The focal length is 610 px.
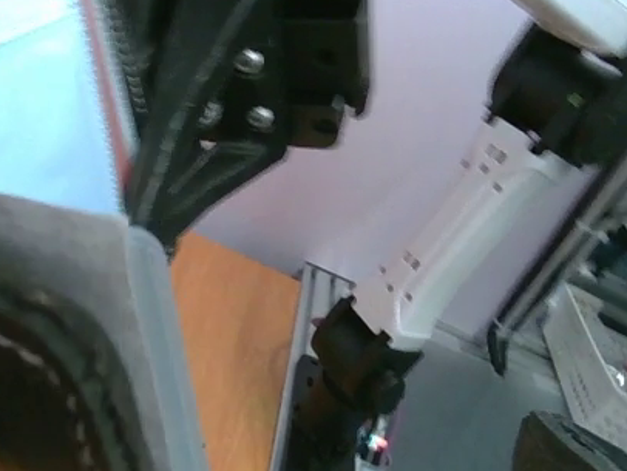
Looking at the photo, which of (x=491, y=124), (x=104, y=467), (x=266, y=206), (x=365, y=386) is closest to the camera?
(x=104, y=467)

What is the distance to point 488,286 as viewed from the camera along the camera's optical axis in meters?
0.870

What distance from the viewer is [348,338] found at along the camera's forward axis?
0.527 meters

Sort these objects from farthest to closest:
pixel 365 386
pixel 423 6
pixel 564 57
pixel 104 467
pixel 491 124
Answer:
pixel 423 6 > pixel 365 386 > pixel 491 124 > pixel 564 57 > pixel 104 467

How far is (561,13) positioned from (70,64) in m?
0.329

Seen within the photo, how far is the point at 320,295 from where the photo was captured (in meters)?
0.819

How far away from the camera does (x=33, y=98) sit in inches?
4.16

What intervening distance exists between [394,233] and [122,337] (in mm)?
804

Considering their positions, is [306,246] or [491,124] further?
[306,246]

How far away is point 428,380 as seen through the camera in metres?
0.769

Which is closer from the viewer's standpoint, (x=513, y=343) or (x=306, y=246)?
(x=306, y=246)

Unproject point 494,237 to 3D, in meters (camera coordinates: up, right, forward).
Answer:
(-0.001, 0.137, 0.481)

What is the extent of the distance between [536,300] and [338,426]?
418mm

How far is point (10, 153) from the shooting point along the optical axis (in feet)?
0.337

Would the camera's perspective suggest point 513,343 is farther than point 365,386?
Yes

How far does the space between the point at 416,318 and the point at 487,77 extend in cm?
38.4

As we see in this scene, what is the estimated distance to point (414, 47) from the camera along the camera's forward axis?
0.740m

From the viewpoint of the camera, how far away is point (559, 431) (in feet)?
0.290

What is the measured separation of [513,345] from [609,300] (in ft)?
0.956

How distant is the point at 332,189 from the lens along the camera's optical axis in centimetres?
82.3

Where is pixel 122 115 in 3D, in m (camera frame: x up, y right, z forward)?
(0.028, -0.044, 0.135)

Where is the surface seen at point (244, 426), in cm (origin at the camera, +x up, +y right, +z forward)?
(-18.0, -6.5, 56.5)

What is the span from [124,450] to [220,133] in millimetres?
137
